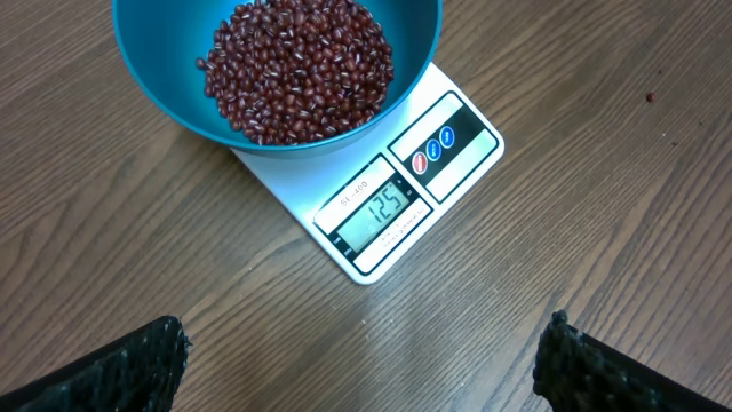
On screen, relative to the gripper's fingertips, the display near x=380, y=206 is higher.
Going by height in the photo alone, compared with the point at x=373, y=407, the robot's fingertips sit higher.
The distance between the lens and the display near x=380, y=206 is 26.0 centimeters.
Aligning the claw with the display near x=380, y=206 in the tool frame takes 0.9 centimeters right and 4.2 centimeters down.
